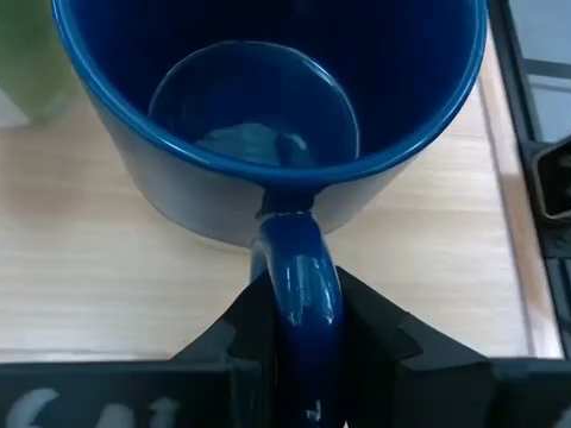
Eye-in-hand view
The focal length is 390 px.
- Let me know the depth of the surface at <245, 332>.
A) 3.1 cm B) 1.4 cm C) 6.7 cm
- C
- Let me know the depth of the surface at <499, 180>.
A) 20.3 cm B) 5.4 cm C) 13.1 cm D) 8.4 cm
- A
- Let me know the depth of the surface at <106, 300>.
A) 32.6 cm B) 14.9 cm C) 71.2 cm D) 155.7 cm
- B
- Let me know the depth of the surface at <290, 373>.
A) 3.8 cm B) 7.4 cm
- B
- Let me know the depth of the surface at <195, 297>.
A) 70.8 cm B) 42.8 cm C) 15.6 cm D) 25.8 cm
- C
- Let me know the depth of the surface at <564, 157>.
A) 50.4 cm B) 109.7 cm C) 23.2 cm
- C
